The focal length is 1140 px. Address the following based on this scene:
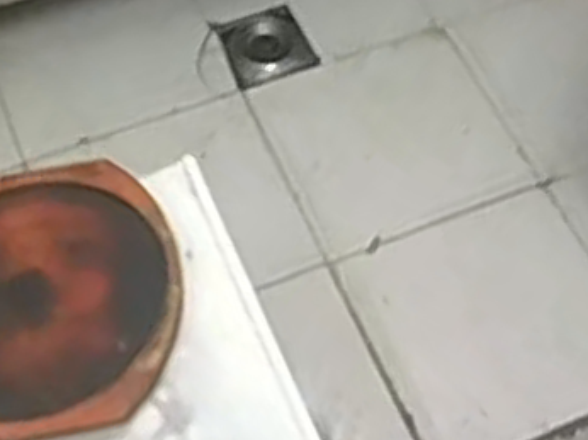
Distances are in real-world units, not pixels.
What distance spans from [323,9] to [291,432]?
1.51 m

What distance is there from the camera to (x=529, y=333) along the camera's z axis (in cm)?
172.7

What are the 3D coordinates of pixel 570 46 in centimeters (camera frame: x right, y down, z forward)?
(51.6, -32.4, 209.1)

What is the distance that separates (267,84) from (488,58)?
419 millimetres

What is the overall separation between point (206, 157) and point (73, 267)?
1104mm

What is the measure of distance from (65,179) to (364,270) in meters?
0.92

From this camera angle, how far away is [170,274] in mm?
866

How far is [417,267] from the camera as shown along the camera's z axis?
1777mm

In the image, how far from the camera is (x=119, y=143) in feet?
6.37

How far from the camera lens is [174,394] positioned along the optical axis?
0.81m

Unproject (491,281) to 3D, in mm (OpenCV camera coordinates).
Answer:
(309, 95, 1767)

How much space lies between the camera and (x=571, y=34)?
208.7 cm

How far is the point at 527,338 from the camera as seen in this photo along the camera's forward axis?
1.72m

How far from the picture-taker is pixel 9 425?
800mm

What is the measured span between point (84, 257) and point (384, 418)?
911mm

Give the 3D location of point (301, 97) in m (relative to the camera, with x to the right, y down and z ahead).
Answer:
(0.014, -0.217, 2.015)

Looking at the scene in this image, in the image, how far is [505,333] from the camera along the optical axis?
5.677ft

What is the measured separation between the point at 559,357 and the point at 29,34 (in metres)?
1.13
